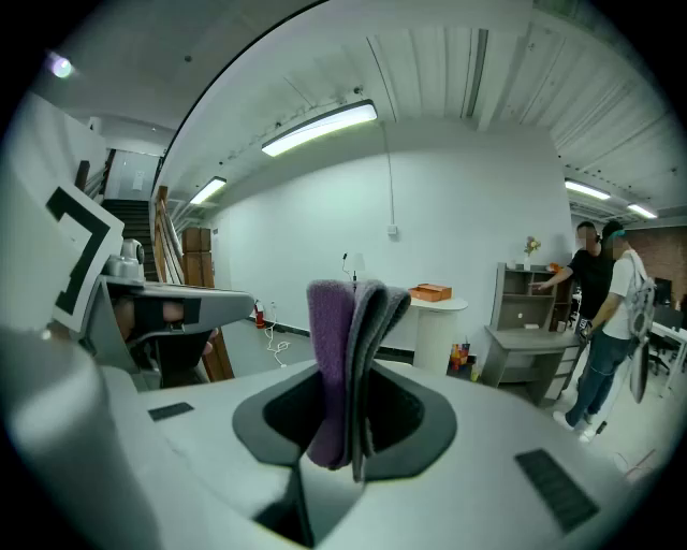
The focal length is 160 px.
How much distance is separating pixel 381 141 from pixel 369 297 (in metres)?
2.07

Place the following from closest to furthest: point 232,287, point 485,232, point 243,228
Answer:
point 485,232, point 243,228, point 232,287

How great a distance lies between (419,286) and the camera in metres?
1.28

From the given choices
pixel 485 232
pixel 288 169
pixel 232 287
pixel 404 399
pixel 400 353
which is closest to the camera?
pixel 404 399

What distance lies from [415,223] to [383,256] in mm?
444

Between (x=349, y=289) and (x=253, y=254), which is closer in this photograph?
(x=349, y=289)

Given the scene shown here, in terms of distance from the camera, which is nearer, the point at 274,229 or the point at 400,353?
the point at 400,353

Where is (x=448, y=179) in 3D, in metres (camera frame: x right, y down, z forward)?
(0.968, -0.940, 1.244)

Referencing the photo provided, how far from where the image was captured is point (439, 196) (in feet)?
4.28

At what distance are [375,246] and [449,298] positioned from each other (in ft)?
2.80

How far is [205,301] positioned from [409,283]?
1.60 meters

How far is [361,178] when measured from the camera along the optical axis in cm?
159.1

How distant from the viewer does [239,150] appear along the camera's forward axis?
1653 millimetres

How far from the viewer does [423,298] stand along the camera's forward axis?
43.37 inches

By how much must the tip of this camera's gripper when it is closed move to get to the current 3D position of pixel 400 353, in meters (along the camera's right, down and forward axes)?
(0.608, 0.760, 1.523)

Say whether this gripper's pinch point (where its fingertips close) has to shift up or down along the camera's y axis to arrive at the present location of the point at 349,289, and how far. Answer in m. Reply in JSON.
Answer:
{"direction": "up", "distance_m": 0.048}

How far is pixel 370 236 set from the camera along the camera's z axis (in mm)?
1631

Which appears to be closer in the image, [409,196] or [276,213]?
[409,196]

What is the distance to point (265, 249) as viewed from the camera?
2.32 metres

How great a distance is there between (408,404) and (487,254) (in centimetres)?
170.7

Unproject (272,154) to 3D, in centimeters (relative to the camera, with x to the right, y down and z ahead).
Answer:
(-80.6, -137.2, 142.9)

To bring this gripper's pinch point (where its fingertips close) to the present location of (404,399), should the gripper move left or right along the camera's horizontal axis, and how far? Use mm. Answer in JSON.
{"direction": "right", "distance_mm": 34}

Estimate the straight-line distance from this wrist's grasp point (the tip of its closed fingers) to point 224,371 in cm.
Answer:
132.1

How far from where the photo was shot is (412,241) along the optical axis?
1467 millimetres

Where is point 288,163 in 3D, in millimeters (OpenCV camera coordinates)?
(-826, -1661, 1974)

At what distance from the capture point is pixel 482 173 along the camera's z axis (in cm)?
109.1

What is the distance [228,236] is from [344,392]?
3.70 m
